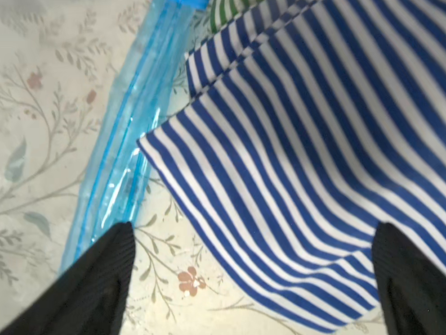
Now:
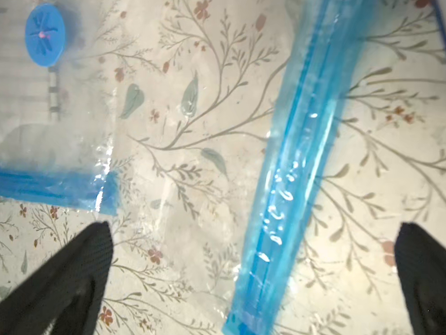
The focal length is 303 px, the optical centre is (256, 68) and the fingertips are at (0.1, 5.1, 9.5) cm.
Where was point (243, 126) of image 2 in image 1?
[70, 188]
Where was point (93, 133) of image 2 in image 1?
out of view
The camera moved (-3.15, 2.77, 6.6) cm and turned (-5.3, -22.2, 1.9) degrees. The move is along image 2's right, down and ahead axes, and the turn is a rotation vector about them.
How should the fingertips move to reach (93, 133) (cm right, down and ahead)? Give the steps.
In image 1: out of view, so can't triangulate
Depth ≈ 26.9 cm
Right of the camera ≈ -14.4 cm
Down from the camera ≈ 5.4 cm
From the fingertips = (right, down, depth) - fingertips = (-14.4, 5.4, 26.9) - (0.1, 5.1, 9.5) = (-14.5, 0.3, 17.4) cm
Is that point where the fingertips would close? no
